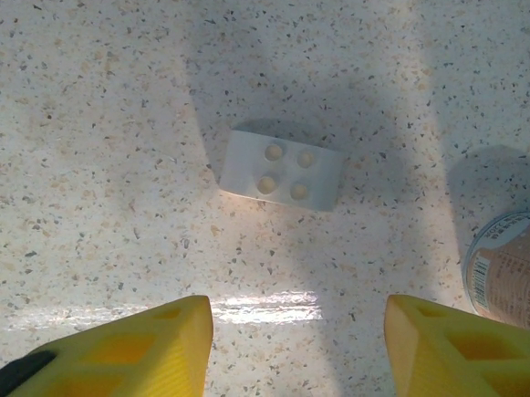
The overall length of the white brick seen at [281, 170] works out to 6.1 cm.
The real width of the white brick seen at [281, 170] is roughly 3.1 cm.
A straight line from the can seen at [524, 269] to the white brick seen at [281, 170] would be 12.5 cm long.
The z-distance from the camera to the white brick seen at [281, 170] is 17.4 cm.
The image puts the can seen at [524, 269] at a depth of 16.8 cm.
